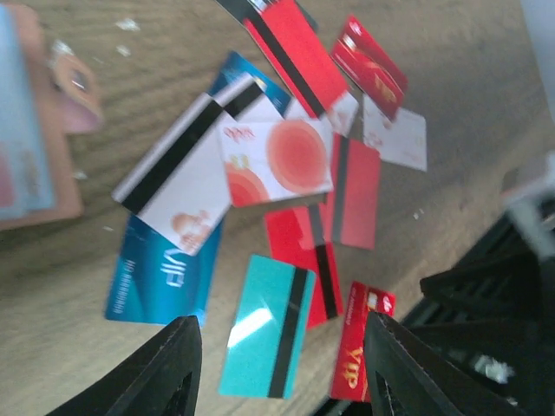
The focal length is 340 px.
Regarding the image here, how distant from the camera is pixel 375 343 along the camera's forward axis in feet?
0.280

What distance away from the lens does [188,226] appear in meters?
0.197

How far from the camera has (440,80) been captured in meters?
0.361

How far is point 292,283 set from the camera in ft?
0.769

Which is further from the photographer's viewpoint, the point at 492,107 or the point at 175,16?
the point at 492,107

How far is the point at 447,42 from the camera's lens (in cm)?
37.6

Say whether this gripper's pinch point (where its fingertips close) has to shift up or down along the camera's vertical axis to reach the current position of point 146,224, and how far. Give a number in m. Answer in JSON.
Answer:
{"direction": "up", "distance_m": 0.028}

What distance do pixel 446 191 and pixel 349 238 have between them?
5.81 inches

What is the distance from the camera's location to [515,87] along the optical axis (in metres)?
0.463

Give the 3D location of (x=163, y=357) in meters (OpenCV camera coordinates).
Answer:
(-0.024, 0.030, 0.068)

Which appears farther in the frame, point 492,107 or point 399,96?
point 492,107

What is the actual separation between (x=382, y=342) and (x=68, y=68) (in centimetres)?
19.1

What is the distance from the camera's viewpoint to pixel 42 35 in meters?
0.167

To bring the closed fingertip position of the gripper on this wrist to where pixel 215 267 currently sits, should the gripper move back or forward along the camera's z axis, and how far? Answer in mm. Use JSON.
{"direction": "forward", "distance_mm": 110}

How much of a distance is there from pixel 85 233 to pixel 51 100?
68 millimetres

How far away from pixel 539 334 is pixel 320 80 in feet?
0.698

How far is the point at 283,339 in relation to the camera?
0.743 ft

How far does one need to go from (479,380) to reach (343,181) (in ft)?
0.510

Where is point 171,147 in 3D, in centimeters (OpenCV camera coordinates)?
(-6.3, -3.6, 19.5)

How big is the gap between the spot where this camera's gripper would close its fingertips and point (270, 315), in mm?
133

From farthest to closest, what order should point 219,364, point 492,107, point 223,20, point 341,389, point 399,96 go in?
point 492,107 > point 399,96 > point 341,389 > point 223,20 > point 219,364

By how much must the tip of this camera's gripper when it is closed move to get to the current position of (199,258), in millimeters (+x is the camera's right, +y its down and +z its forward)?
(-48, -7, 105)

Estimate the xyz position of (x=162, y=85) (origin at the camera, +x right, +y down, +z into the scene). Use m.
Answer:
(-0.069, -0.073, 0.197)

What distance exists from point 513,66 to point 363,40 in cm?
30.6

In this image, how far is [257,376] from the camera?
0.701ft

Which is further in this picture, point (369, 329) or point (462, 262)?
point (462, 262)

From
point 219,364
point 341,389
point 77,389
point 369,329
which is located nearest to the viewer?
point 369,329
